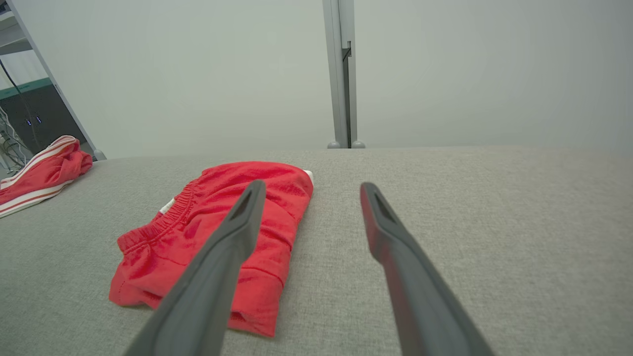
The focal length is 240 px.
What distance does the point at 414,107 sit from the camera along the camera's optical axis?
2.002 ft

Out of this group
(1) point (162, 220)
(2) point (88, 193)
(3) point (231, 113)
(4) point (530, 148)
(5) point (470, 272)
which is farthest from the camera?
(3) point (231, 113)

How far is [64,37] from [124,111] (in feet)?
0.886

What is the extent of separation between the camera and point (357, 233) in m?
0.229

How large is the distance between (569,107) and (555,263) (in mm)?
579

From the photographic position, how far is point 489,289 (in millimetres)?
170

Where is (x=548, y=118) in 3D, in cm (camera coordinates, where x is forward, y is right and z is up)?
(55.2, 56.1, 13.4)

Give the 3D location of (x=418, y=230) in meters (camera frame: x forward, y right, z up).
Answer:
(0.224, 0.097, -0.052)

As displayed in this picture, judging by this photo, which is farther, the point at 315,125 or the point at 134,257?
the point at 315,125

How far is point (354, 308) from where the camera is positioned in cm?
17.2

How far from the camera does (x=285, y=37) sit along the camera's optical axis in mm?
586

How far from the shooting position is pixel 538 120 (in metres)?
0.560

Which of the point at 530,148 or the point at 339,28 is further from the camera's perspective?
the point at 339,28

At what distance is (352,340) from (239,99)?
0.685 m

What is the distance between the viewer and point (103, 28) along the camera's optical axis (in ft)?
2.191

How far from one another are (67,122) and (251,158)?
2.106m

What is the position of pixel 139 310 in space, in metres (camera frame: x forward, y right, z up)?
(0.191, -0.144, -0.111)

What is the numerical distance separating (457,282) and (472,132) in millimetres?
560

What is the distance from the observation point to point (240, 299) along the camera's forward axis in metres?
0.160

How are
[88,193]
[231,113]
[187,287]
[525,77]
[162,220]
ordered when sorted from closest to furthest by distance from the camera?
[187,287]
[162,220]
[88,193]
[525,77]
[231,113]

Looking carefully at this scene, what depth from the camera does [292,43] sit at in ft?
1.934

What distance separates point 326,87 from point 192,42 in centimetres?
38.2

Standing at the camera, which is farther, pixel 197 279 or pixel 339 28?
pixel 339 28
